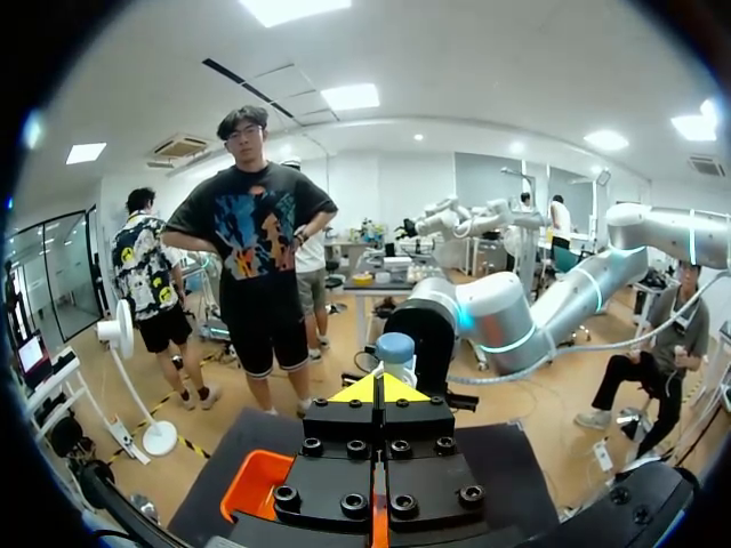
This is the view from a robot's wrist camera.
**Question:** I need to know which of point [184, 391] and point [446, 182] is farther from the camera.
**Answer:** point [446, 182]

**Question:** I need to know which of point [288, 433] and point [372, 212] is farther from the camera.
**Answer:** point [372, 212]

**Question:** I need to know which of point [416, 162] and point [213, 292] is farther from the camera.
**Answer:** point [416, 162]

**Question:** Let me check the distance from point [372, 212] to point [288, 433].
**Answer:** 460 centimetres

**Question:** Say the depth of point [463, 199].
**Answer:** 456 centimetres

**Question:** How far apart, point to point, are point [446, 182] and point [213, 292]?
**Answer:** 448 centimetres

**Question:** How far does point [463, 199] sit from point [416, 162]?
**Answer:** 121 centimetres

